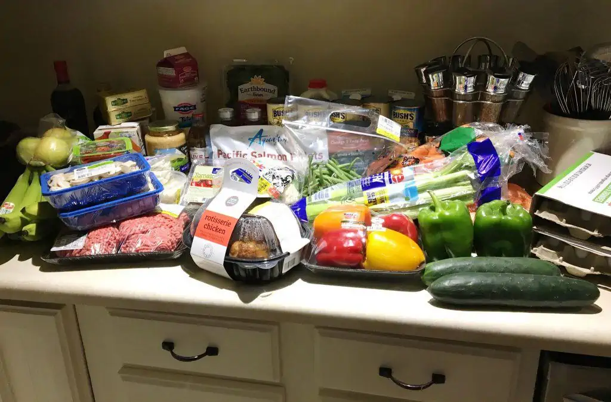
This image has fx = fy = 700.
Looking at this photo, would you say the plastic wrapped meat tray at [127, 241] is nearer to the camera than the bag of green bean at [339, 140]? Yes or no? Yes
Checking: how far is the clear plastic produce bag at [416, 184] from my camera right now? Round it. 42 inches
How far is the plastic clamshell container at [258, 235] from me, looking through this camera? Round it. 38 inches
Is the cucumber at [514, 291] more distant from the camera than 50 inches? Yes or no? No
Distance from the clear plastic produce bag at [416, 184] to the bag of green bean at [339, 140]? Round it. 7 inches
Looking at this photo, what's the depth of the point at [329, 334]? Round it. 37 inches
the depth at the point at [285, 230]? Round it. 39 inches
Depth estimate for the point at [587, 219], please. Round it. 36 inches
